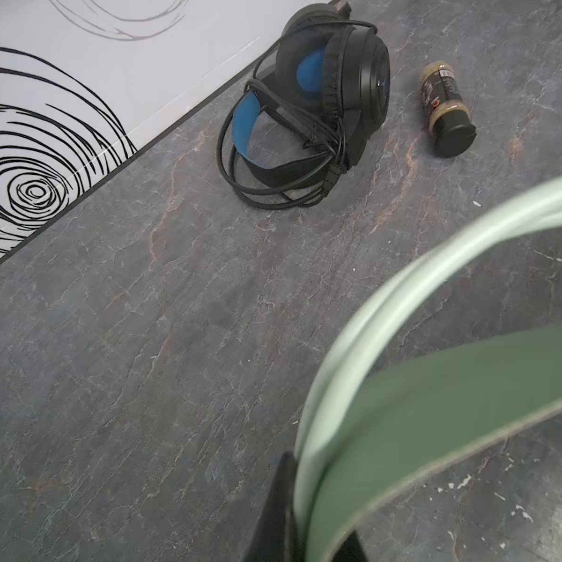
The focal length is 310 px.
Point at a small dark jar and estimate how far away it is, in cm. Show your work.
Pixel: (448, 109)
Edge pixels: (433, 63), (459, 154)
Apparent span = √((459 − 433)² + (154 − 63)²) = 95 px
True span ≈ 10.9 cm
Distance = focal length × true span ÷ apparent span = 310 × 10.9 ÷ 95 = 35.6 cm
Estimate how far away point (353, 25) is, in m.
0.33
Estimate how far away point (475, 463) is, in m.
0.25
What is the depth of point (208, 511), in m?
0.27
